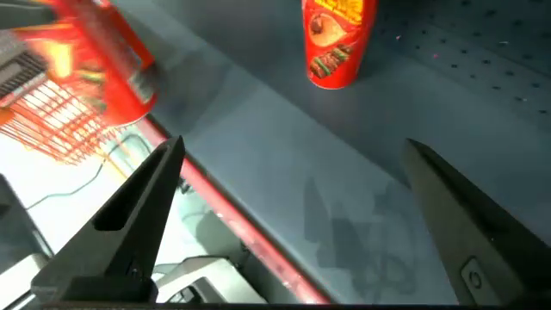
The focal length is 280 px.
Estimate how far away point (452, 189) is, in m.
0.09
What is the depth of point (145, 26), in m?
0.48
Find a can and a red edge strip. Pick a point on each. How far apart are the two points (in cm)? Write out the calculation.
Can: pixel (339, 20), depth ≈ 27.3 cm
Red edge strip: pixel (308, 295), depth ≈ 28.7 cm
Difference across the image ≈ 27.5 cm
Depth difference = 28.7 - 27.3 = 1.4 cm
Straight-line distance = sqrt(difference across the image^2 + depth difference^2) = sqrt(27.5^2 + 1.4^2) = 27.5 cm
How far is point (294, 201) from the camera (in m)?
0.33
